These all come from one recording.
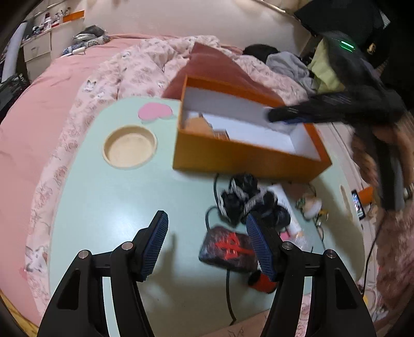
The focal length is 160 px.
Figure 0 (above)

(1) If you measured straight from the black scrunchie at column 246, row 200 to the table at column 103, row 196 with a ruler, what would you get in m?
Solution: 0.159m
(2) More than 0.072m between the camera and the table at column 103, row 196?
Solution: yes
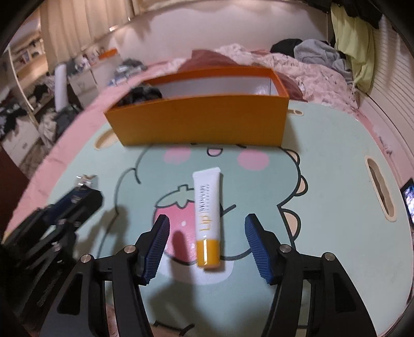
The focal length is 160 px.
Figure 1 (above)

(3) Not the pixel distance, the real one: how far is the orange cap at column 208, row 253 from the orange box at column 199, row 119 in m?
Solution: 0.134m
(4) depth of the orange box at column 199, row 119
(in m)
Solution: 0.167m
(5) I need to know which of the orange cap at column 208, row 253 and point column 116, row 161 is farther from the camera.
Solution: point column 116, row 161
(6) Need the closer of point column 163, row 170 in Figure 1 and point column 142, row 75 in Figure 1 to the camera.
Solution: point column 163, row 170 in Figure 1
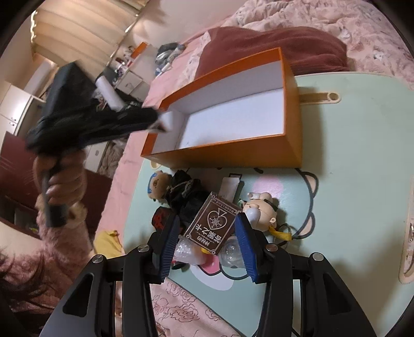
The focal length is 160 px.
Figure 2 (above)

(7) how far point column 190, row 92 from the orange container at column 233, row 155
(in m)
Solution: 0.159m
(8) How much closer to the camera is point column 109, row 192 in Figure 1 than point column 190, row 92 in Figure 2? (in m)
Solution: 0.074m
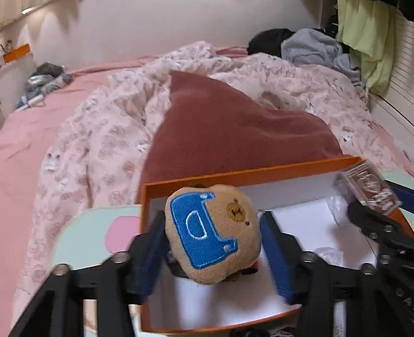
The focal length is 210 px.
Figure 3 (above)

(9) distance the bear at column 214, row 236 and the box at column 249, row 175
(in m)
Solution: 0.109m
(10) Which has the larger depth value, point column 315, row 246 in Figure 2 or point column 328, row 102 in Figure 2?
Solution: point column 328, row 102 in Figure 2
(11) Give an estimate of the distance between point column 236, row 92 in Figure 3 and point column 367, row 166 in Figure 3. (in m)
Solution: 0.245m
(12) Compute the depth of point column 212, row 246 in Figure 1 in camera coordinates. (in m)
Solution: 0.109m
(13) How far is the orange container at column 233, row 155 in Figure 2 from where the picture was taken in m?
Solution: 0.162m
